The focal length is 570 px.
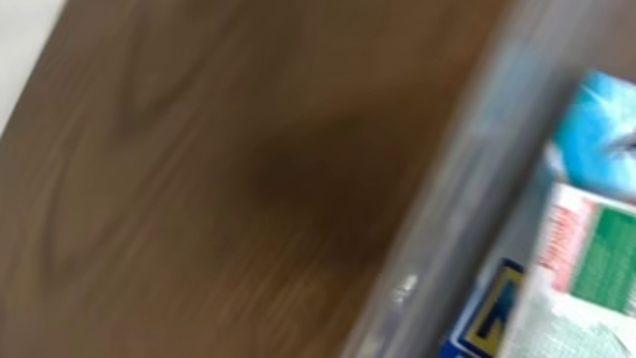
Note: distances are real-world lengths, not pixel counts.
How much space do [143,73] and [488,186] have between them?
229 mm

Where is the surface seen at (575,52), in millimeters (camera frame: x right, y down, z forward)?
(118, -58, 261)

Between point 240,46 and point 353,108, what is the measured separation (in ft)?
0.278

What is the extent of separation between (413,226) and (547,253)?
9.1 centimetres

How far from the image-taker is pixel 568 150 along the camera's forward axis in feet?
0.736

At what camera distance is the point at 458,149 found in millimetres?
278

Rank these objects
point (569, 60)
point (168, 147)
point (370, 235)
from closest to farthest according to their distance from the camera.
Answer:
point (569, 60) < point (370, 235) < point (168, 147)

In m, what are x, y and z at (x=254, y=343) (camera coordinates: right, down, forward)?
(-0.034, 0.089, 0.310)

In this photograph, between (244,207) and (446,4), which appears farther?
(244,207)

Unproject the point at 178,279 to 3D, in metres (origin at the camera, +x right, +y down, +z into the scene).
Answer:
(-0.082, 0.059, 0.337)

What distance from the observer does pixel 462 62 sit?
0.284m

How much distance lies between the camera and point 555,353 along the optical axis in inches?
7.49

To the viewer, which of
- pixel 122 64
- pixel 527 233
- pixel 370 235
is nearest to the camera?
pixel 527 233

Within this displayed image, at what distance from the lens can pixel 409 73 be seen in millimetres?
295

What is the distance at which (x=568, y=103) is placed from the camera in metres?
0.259

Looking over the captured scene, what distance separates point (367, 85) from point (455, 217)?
8.5cm

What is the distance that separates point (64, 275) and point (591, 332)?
318 millimetres

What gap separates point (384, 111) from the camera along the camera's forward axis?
0.298 meters

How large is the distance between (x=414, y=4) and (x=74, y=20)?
0.243 m

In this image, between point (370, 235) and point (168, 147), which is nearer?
point (370, 235)

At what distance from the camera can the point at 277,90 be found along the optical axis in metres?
0.327

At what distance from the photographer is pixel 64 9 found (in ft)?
1.320

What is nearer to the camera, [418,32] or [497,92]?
[497,92]
